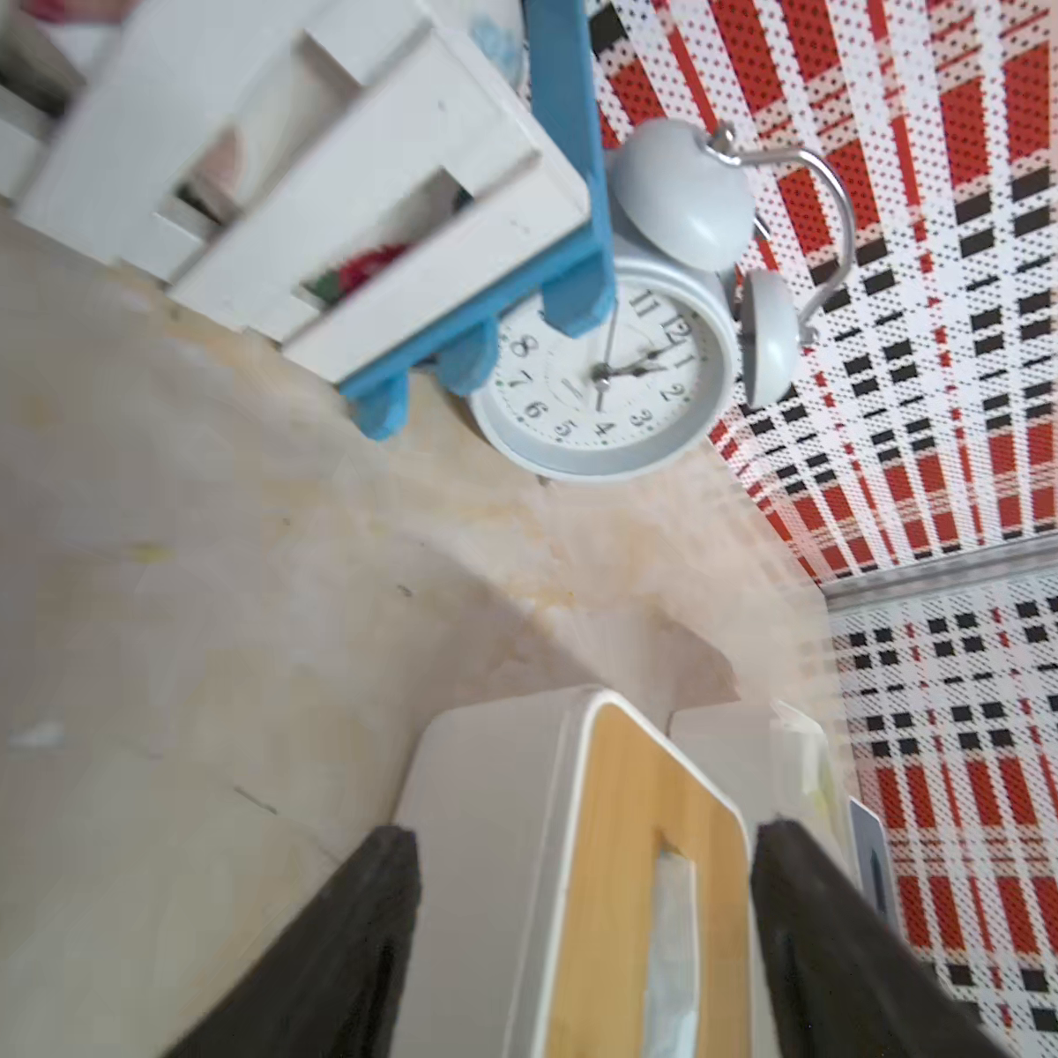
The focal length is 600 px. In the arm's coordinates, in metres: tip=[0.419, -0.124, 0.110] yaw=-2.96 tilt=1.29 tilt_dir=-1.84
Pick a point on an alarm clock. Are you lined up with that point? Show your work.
Alarm clock: pixel (599, 406)
Where the gripper would land if lowered vertically: (237, 885)
Offset right in the picture: about 0.059 m
Offset up in the picture: about 0.155 m
Picture right, in the arm's axes = (cos(yaw), sin(yaw)) = (cos(-2.96), sin(-2.96)) = (-0.984, -0.181)
Picture up, in the arm's axes = (-sin(yaw), cos(yaw)) = (0.181, -0.984)
Move = offset right * picture right + offset up * picture up = 0.059 * (-0.984, -0.181) + 0.155 * (0.181, -0.984) = (-0.030, -0.163) m
Target = tip + move = (0.419, -0.124) + (-0.030, -0.163) = (0.389, -0.287) m
Distance to move = sqrt((-0.030)^2 + (-0.163)^2) = 0.166 m
Lined up (within 0.02 m)? 0.166 >= 0.02, so no
